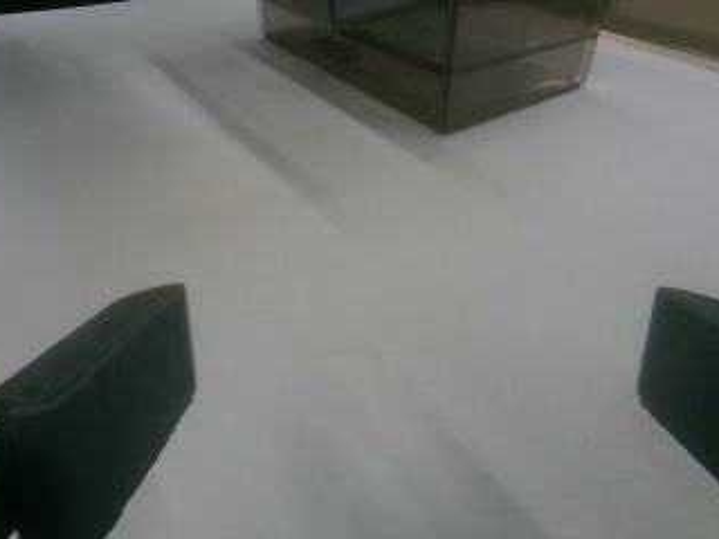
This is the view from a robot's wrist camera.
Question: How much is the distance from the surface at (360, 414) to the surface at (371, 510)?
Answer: 3 centimetres

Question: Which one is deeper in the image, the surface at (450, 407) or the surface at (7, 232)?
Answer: the surface at (7, 232)

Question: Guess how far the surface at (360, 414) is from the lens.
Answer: 15 centimetres

